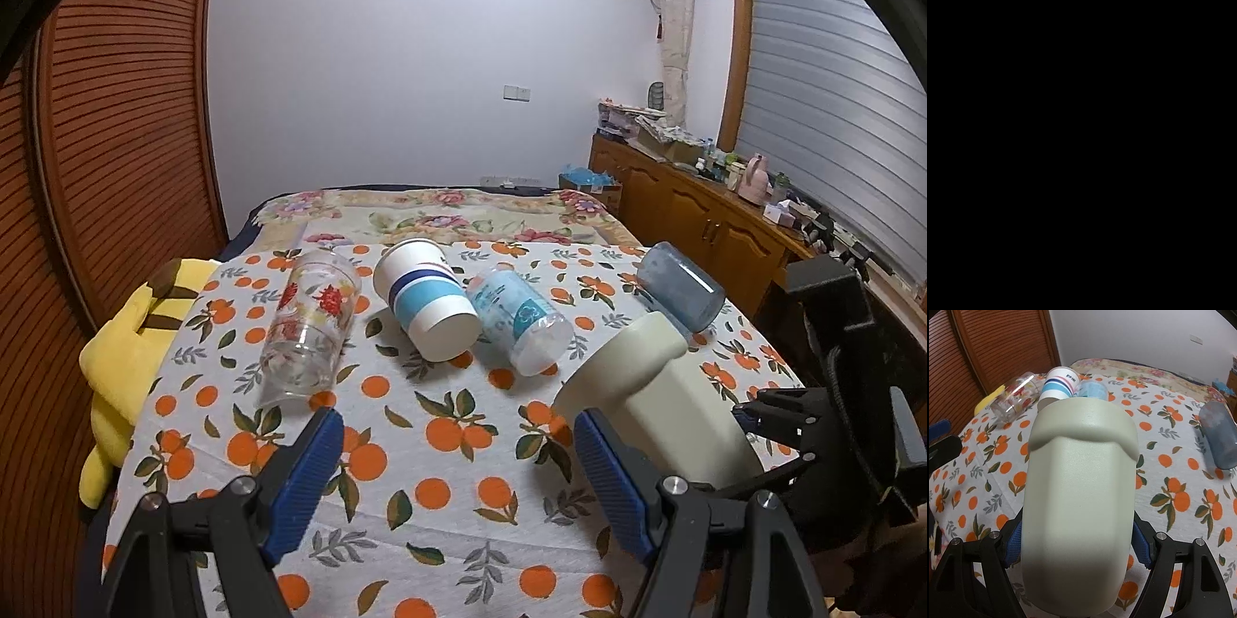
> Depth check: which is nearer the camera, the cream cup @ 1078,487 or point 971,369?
The cream cup @ 1078,487.
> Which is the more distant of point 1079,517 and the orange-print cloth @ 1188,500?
The orange-print cloth @ 1188,500.
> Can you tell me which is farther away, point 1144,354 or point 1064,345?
Point 1064,345.
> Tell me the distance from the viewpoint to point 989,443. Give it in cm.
22.8 centimeters.
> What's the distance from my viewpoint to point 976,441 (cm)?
24.1 centimeters.
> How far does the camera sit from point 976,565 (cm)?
11.6 centimeters.
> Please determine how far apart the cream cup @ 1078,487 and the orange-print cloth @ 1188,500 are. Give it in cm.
15.2 centimeters.
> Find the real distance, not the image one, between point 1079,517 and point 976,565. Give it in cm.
17.8 centimeters.
